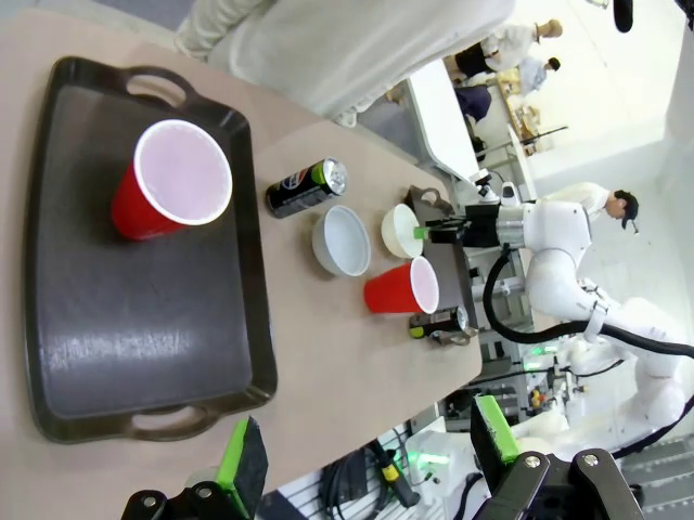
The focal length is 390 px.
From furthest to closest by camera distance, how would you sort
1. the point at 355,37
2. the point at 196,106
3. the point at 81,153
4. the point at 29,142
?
1. the point at 355,37
2. the point at 196,106
3. the point at 81,153
4. the point at 29,142

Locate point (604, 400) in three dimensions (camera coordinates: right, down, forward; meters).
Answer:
(2.492, 1.300, 3.073)

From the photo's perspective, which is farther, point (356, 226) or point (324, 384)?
point (356, 226)

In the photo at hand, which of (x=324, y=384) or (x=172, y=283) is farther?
(x=324, y=384)

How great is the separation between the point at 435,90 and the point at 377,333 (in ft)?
3.94

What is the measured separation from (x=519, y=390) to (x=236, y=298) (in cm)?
258.1

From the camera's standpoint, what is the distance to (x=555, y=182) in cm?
375.5

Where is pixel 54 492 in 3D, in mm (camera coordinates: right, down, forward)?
(-256, 199, 232)

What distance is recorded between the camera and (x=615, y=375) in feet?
9.97

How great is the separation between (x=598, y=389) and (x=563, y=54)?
11.405 ft

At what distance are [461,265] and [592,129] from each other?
3.47m

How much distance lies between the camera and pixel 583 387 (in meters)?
3.22

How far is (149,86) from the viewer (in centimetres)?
40.0

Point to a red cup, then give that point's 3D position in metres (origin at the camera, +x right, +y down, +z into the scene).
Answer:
(174, 179), at (-0.172, -0.086, 0.360)

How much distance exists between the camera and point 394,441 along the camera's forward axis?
3.006 feet

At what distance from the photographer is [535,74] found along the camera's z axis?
322.3 centimetres

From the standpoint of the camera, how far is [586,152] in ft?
11.21

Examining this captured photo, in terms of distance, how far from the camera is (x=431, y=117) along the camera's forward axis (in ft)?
4.37
